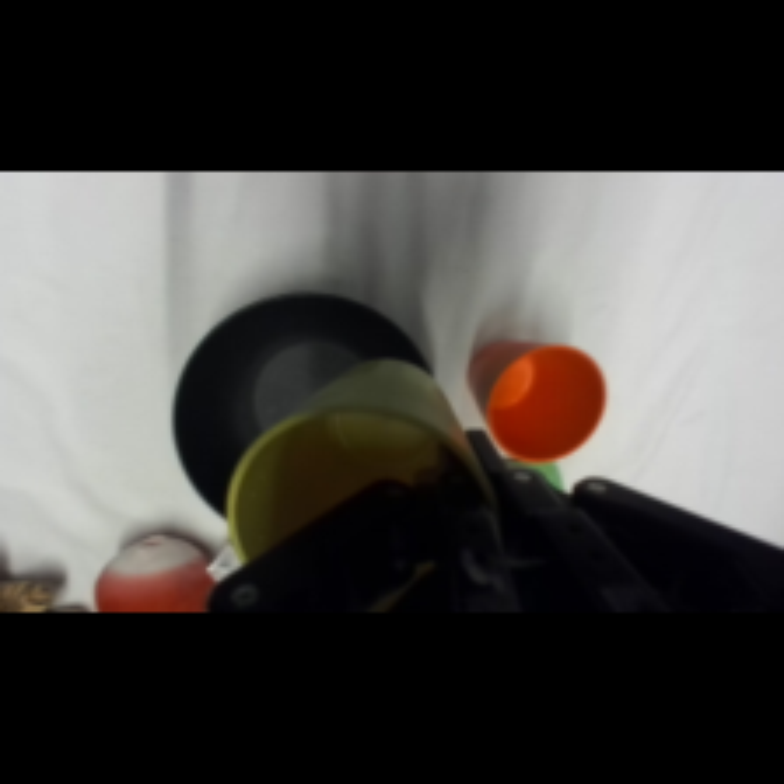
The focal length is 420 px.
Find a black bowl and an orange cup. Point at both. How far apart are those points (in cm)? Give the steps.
Black bowl: pixel (264, 376), depth ≈ 32.0 cm
Orange cup: pixel (544, 400), depth ≈ 32.0 cm
Gap in the image plane ≈ 21.3 cm
Depth gap = 32.0 − 32.0 = 0.0 cm
Straight-line distance = √(gap in the image plane² + depth gap²) = √(21.3² + 0.0²) = 21.3 cm
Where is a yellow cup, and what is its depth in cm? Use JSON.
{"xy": [341, 463], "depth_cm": 18.6}
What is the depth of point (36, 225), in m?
0.284
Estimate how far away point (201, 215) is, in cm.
29.3
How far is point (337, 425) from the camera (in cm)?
18.8
